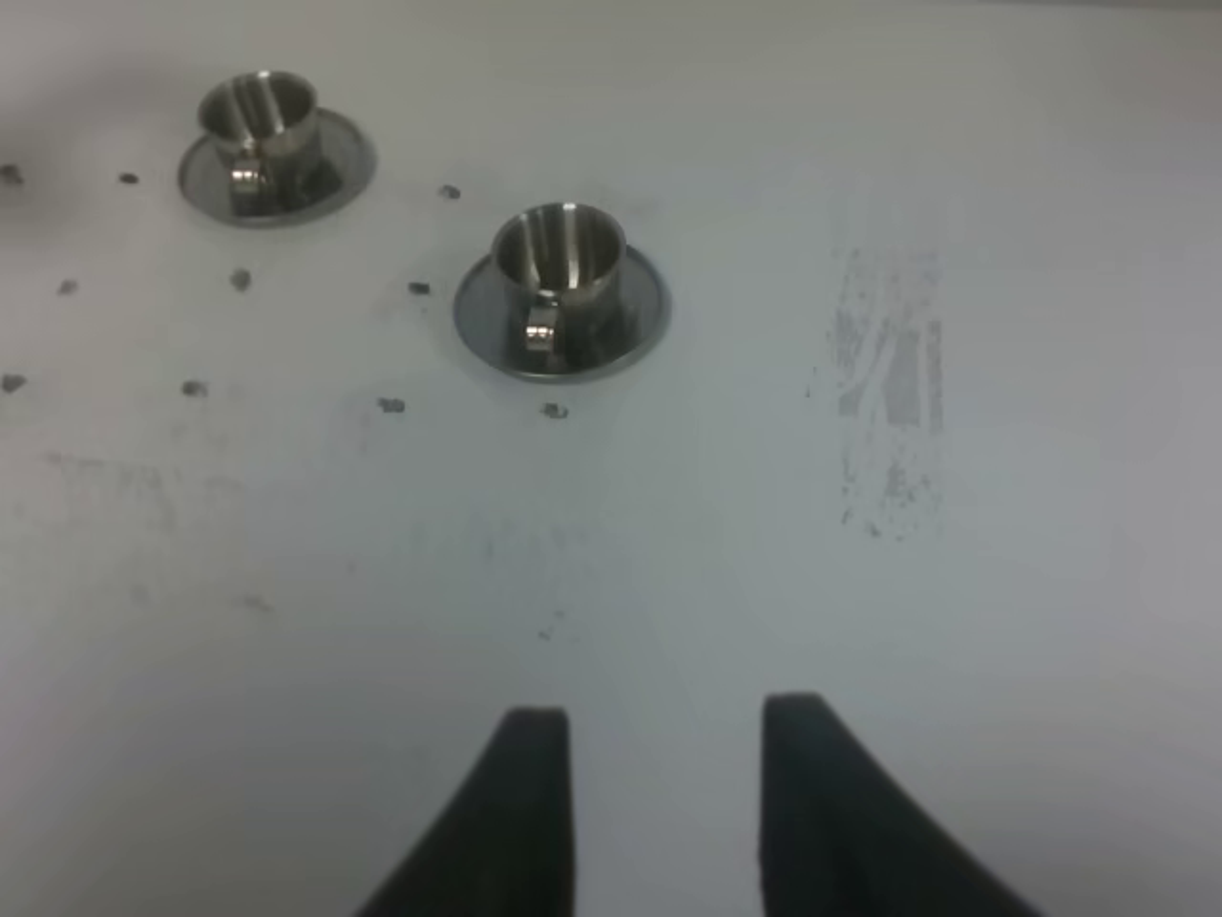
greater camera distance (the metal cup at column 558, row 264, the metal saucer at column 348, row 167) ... The metal saucer
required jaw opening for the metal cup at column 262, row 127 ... 0.05 m
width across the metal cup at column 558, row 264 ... 0.05 m
